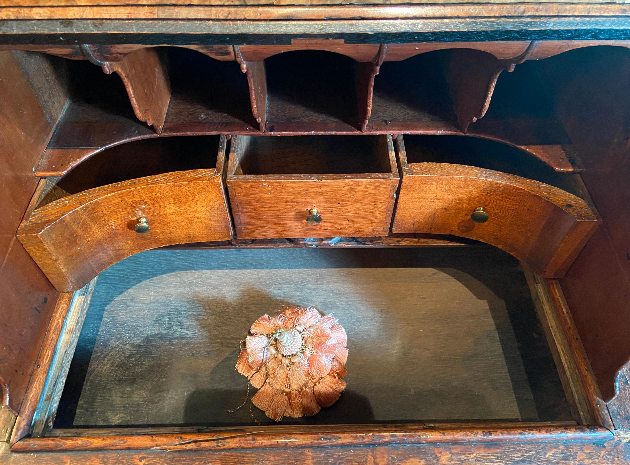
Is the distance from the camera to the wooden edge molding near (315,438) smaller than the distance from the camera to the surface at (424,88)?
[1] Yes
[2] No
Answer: 1
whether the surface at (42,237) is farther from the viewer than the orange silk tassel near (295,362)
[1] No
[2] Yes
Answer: 1
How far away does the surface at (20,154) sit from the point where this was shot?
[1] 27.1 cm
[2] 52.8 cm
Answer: 2
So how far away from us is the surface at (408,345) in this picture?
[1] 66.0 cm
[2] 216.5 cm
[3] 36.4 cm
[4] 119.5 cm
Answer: 1
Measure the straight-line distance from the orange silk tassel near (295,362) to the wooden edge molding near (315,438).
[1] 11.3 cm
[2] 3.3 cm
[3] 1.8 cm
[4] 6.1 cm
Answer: 1
